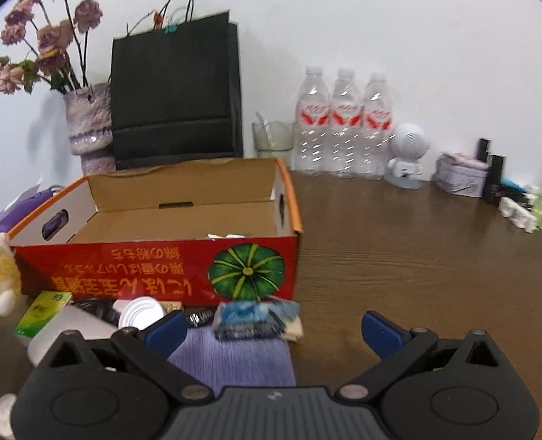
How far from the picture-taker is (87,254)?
186 mm

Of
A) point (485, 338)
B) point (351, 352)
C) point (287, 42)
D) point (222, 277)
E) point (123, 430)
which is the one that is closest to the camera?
point (123, 430)

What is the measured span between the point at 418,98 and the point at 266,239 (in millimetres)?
522

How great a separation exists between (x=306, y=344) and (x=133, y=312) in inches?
5.37

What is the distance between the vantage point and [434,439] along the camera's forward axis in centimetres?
3.1

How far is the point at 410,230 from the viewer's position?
341mm

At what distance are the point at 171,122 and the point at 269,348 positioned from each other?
42.4cm

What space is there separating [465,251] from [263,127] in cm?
42.5

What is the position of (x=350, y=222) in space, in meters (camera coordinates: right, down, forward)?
(0.110, 0.002, 0.362)

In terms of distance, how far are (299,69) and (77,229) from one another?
0.50m

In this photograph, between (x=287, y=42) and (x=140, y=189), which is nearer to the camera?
(x=140, y=189)

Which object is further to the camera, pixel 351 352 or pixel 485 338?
pixel 351 352

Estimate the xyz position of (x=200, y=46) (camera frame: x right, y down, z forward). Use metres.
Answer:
(-0.120, -0.302, 0.386)

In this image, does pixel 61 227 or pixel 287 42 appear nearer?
pixel 61 227

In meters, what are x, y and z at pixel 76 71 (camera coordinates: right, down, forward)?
(-0.430, -0.348, 0.420)

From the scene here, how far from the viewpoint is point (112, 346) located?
0.235 ft

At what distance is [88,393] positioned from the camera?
42 millimetres

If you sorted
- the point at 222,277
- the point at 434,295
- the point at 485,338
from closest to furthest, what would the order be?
the point at 485,338
the point at 222,277
the point at 434,295

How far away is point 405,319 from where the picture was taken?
0.20 m

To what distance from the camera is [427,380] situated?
0.05 meters

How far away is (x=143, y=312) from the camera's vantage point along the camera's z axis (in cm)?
18.1

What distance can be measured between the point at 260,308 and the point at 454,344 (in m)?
0.14

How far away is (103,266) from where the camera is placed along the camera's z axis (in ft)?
0.63
